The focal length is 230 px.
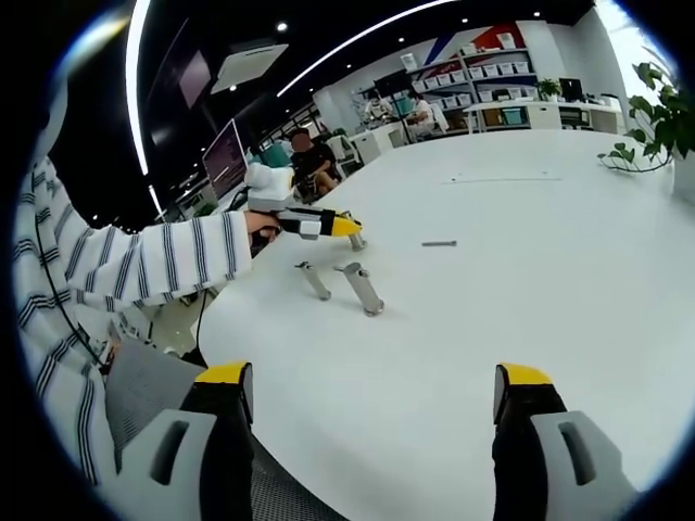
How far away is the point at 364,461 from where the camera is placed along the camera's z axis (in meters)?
0.133

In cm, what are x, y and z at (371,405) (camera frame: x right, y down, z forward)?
(0.8, 12.3, 17.5)

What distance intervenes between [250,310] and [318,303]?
0.164 m

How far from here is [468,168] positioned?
0.505 m

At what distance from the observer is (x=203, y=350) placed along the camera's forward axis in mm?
350

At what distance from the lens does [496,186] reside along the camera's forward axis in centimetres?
38.4

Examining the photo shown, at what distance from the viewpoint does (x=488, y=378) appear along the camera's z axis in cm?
15.1

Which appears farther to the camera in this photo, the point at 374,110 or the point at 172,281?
the point at 374,110

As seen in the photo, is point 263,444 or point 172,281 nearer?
point 263,444

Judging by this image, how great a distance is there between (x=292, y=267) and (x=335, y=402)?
0.312 meters

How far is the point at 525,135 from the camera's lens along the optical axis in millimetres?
609

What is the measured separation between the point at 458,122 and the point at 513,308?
211.64 inches

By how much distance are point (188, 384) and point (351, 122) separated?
20.036ft

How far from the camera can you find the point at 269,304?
0.378 metres

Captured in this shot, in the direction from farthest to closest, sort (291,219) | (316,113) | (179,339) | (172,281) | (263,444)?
(316,113)
(179,339)
(291,219)
(172,281)
(263,444)

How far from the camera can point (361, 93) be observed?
14.976 feet

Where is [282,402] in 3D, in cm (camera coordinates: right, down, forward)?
(-8.7, 15.0, 20.8)
